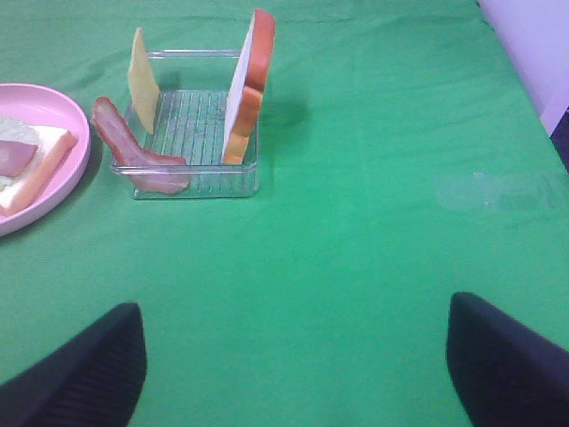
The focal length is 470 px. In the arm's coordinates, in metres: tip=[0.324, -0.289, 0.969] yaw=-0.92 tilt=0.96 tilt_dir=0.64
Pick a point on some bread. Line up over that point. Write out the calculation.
Bread: pixel (16, 196)
Spot straight below the gripper: below the picture
Error right in the picture ~ -0.238 m
Error up in the picture ~ 0.212 m
Picture right, in the arm's axes = (cos(yaw), sin(yaw)) = (cos(-0.92), sin(-0.92)) = (0.606, -0.796)
Picture up, in the arm's axes = (-sin(yaw), cos(yaw)) = (0.796, 0.606)
Move = error right * picture right + error up * picture up = -0.238 * (0.606, -0.796) + 0.212 * (0.796, 0.606) = (0.025, 0.318) m
Target = tip + move = (0.324, -0.289) + (0.025, 0.318) = (0.349, 0.029) m
Length of the move = sqrt(0.025**2 + 0.318**2) = 0.319 m
Lined up before the move (within 0.02 m)? 0.319 >= 0.02, so no
